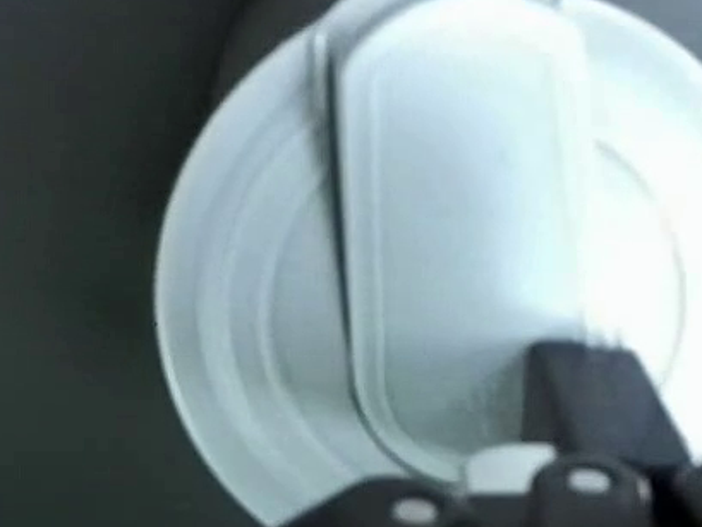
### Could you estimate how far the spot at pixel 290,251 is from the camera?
From the look of it, the spot at pixel 290,251 is 178 millimeters from the camera.

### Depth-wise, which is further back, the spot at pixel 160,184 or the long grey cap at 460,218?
Of the spot at pixel 160,184 and the long grey cap at 460,218, the one farther from the camera is the spot at pixel 160,184.

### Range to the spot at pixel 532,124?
Relative to the camera, the spot at pixel 532,124 sits at a depth of 172 millimeters.

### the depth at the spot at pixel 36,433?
The spot at pixel 36,433 is at a depth of 436 millimeters.

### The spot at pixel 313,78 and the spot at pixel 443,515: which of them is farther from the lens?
When the spot at pixel 313,78 and the spot at pixel 443,515 are compared by camera distance, the farther is the spot at pixel 313,78.

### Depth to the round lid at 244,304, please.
The round lid at 244,304 is at a depth of 179 millimeters.

